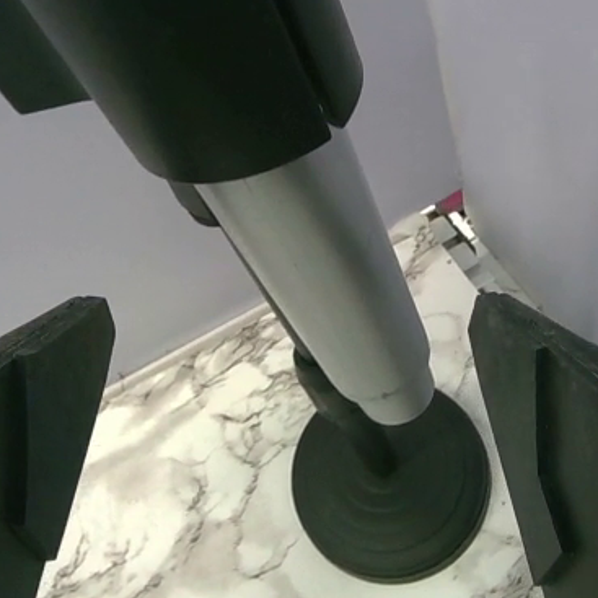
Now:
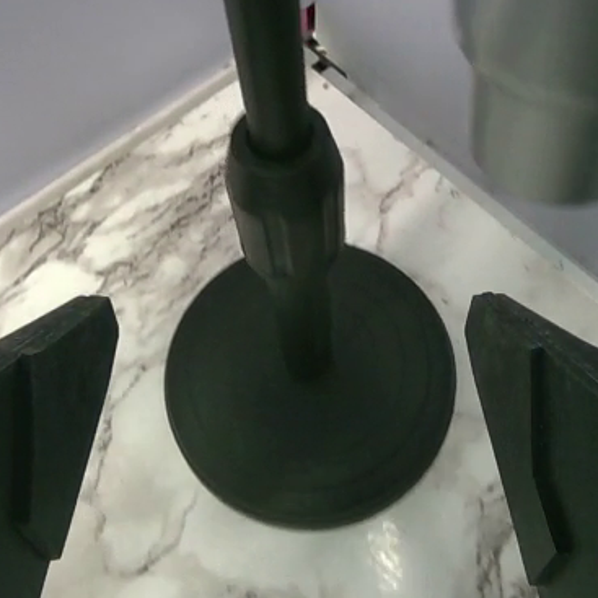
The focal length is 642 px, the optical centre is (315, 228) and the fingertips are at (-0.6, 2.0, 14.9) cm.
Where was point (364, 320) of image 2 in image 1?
[424, 445]
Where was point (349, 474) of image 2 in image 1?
[400, 544]
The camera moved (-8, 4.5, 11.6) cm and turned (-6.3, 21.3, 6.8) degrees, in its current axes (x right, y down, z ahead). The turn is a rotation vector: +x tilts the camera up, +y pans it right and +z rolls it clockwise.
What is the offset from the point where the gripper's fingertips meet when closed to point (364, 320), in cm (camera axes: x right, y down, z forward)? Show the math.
Match in image 1: (424, 445)
Lens distortion: small
Without the rotation = (424, 445) rotated by (6.3, -21.3, -6.8) degrees = (203, 369)
Shift in x = 203 - 364 = -161 px
Pixels from centre = 203 - 315 = -112 px
Depth = (focal length * move right - pixels from centre * move ahead) / shift = (642 * (-8) - (-112) * 11.6) / (-161) = (-5136 - (-1299.2)) / (-161) = -3836.8 / (-161) = 23.8 cm
Right of the camera = (x - centre x) * depth / focal length = (364 - 315) * 23.8 / 642 = 1.8 cm
Down from the camera = (y - centre y) * depth / focal length = (320 - 228) * 23.8 / 642 = 3.4 cm
Offset = (right, down, depth) - fingertips = (1.8, 3.4, 23.8) - (-0.6, 2.0, 14.9) = (2.4, 1.4, 8.9) cm
Between the fingers? no
